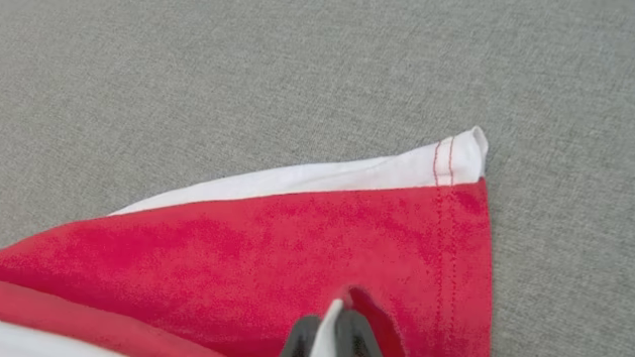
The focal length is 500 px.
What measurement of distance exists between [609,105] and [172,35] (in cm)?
26.1

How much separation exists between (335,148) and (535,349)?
4.92 inches

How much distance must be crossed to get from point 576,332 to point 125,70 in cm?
30.0

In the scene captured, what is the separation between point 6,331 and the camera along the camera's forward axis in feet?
0.607

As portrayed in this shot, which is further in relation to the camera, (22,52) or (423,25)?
(22,52)

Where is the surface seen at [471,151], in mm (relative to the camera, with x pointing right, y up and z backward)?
(64, 11, -210)

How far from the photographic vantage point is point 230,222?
0.227 m

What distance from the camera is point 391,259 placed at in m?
0.199

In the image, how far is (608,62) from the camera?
0.223 meters

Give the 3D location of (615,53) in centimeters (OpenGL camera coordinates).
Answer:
(13.1, 5.5, -22.4)

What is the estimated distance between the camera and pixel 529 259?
183 mm

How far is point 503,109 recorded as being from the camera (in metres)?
0.226

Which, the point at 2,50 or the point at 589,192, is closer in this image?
the point at 589,192

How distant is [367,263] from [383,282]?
0.011 metres

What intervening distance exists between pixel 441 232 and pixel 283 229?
0.223ft

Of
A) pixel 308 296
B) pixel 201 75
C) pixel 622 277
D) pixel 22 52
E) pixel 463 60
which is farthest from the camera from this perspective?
pixel 22 52

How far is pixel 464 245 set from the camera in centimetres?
19.3

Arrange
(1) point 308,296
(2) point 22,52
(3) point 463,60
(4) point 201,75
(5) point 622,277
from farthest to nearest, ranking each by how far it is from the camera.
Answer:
(2) point 22,52 > (4) point 201,75 > (3) point 463,60 > (1) point 308,296 > (5) point 622,277

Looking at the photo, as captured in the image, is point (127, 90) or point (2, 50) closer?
point (127, 90)

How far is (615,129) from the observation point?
0.668 feet

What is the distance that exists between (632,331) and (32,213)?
302mm

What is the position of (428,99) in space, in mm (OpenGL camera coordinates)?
(52, 37, -242)

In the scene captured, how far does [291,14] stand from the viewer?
12.20 inches
